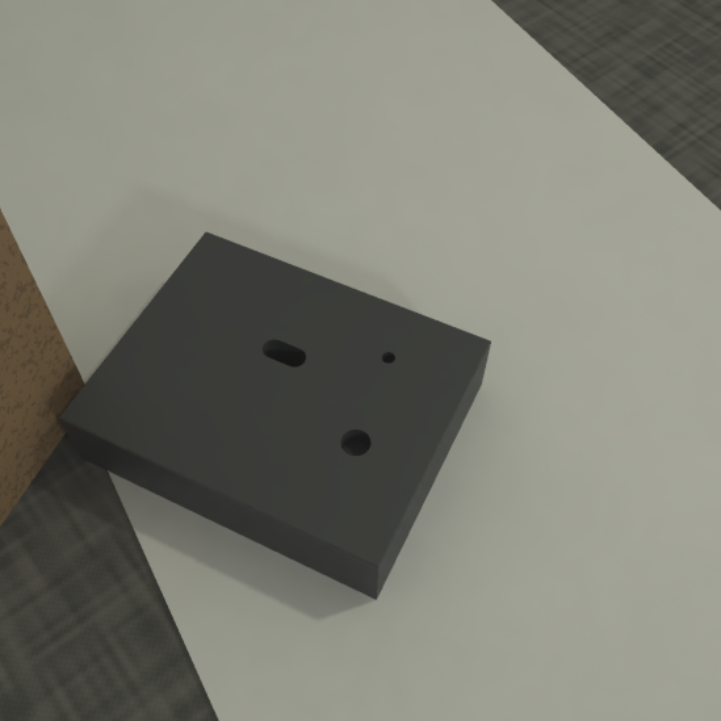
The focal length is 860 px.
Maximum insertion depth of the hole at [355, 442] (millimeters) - 8 millimeters
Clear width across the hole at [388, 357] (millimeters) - 4 millimeters
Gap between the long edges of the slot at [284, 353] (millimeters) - 8 millimeters
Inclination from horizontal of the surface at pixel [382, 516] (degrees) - 0°
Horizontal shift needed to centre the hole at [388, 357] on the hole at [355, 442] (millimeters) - 34 millimeters
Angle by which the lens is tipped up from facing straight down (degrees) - 34°
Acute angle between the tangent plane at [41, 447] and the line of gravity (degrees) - 0°
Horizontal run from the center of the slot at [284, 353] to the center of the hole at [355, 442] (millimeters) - 41 millimeters
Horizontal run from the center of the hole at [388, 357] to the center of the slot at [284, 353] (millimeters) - 34 millimeters
